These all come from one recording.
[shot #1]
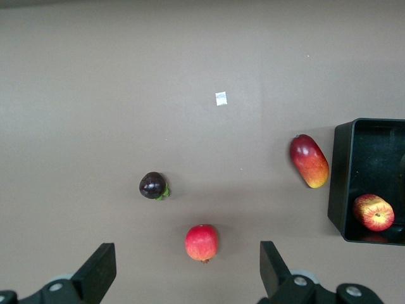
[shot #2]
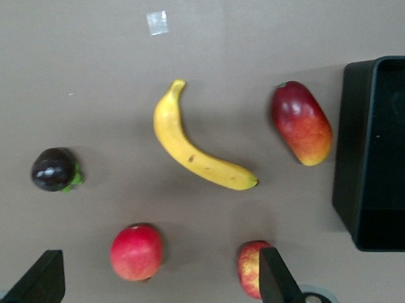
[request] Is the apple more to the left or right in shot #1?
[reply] right
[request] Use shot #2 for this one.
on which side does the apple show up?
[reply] left
